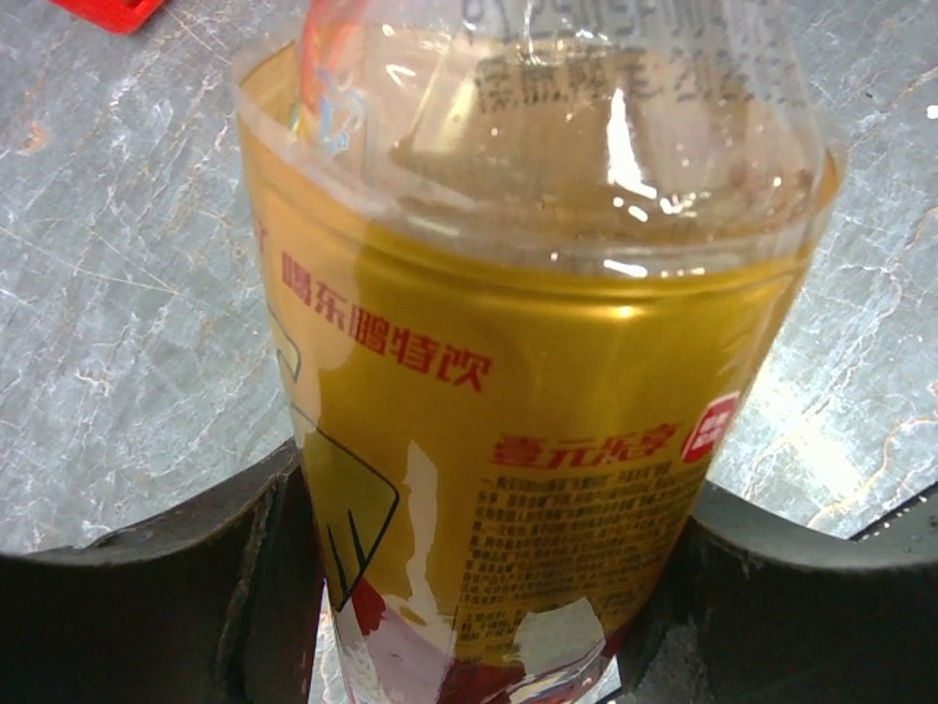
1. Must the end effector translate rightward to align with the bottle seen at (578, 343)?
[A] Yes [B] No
A
